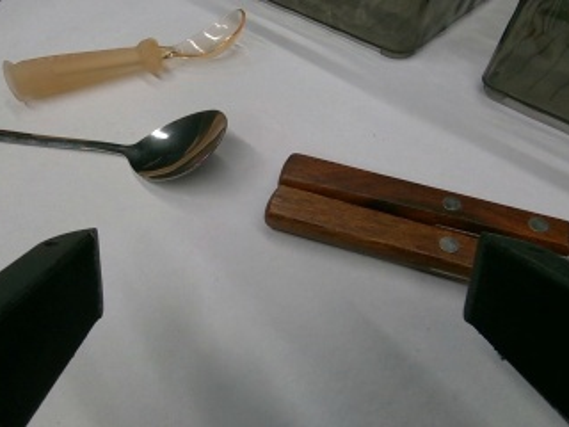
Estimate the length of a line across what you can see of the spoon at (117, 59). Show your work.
Real size ≈ 12.4 cm
Endpoints: (8, 84), (241, 32)
Size in the image = √((241 − 8)² + (84 − 32)²) = 239 px
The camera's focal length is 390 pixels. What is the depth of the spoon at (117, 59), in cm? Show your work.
Depth = focal length × real size ÷ size in the image = 390 × 12.4 ÷ 239 = 20.2 cm
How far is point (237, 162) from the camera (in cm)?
16.5
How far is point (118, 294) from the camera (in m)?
0.134
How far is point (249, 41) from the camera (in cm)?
21.9
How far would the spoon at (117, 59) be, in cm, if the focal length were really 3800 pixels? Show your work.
Depth = focal length × real size ÷ size in the image = 3800 × 12.4 ÷ 239 = 197.2 cm
